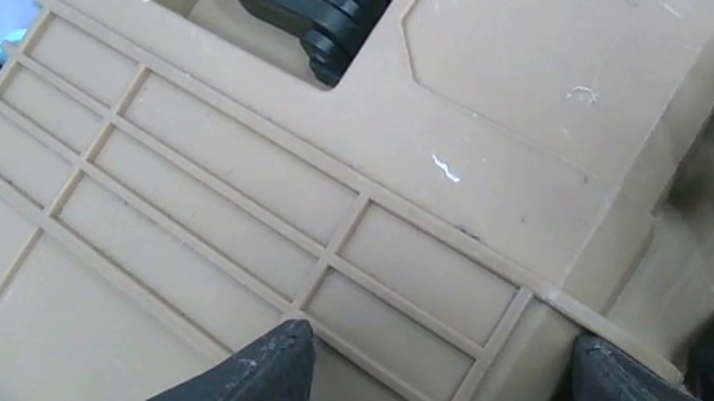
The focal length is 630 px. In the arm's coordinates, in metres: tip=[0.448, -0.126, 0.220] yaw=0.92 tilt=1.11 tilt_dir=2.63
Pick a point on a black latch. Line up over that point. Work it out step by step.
Black latch: at (326, 2)
Spot straight below the gripper: (441, 343)
Offset right in the picture ≈ -0.034 m
Offset up in the picture ≈ 0.093 m
Picture right, in the arm's axes = (cos(yaw), sin(yaw)) = (cos(0.92), sin(0.92)) = (0.606, 0.796)
Picture up, in the arm's axes = (-sin(yaw), cos(yaw)) = (-0.796, 0.606)
Move = offset right × picture right + offset up × picture up = -0.034 × (0.606, 0.796) + 0.093 × (-0.796, 0.606) = (-0.095, 0.029) m
New position = tip + move = (0.448, -0.126) + (-0.095, 0.029) = (0.353, -0.097) m
Length of the move = √((-0.095)² + 0.029²) = 0.099 m
Lined up before the move (within 0.02 m)? 0.099 ≥ 0.02, so no
